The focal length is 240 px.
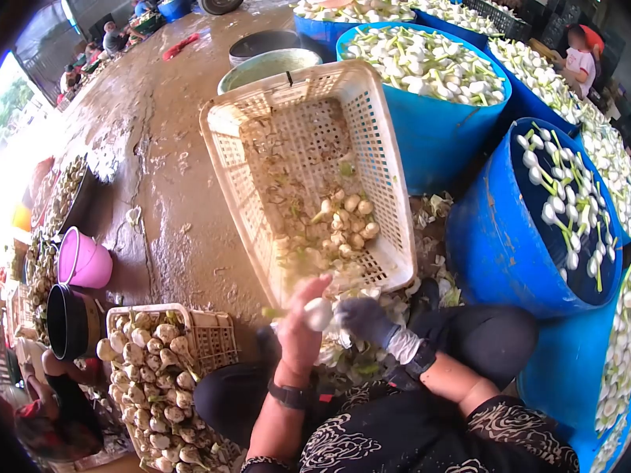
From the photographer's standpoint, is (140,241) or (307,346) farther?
(140,241)

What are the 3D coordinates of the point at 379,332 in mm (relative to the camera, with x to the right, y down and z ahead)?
(104, 159, 368)

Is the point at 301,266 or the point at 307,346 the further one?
the point at 301,266

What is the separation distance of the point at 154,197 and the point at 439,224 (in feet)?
3.94

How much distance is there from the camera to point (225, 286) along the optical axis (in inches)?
30.78

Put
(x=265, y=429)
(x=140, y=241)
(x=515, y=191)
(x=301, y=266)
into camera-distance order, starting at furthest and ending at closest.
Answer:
1. (x=140, y=241)
2. (x=301, y=266)
3. (x=515, y=191)
4. (x=265, y=429)

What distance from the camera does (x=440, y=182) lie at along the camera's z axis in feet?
2.64

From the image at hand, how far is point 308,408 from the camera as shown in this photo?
0.30 metres

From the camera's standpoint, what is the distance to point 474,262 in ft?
1.86

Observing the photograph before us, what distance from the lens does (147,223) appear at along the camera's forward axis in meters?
0.87

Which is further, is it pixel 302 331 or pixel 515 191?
pixel 515 191

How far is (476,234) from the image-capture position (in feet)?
1.74

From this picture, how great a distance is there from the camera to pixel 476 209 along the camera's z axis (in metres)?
0.54

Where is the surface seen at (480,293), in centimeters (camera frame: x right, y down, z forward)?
(51.1, 17.8, 61.0)

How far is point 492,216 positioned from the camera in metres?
0.45

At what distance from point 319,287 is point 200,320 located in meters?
0.38

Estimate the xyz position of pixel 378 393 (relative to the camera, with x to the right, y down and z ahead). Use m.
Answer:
(0.114, 0.297, 0.374)

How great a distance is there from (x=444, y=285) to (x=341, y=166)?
50.6 centimetres

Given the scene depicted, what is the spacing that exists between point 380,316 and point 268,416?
0.811ft

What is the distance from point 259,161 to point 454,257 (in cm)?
67.0

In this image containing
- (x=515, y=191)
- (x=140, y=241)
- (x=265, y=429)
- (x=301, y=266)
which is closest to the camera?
(x=265, y=429)

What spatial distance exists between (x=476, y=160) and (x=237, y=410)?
3.143 feet

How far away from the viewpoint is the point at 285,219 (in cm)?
72.6
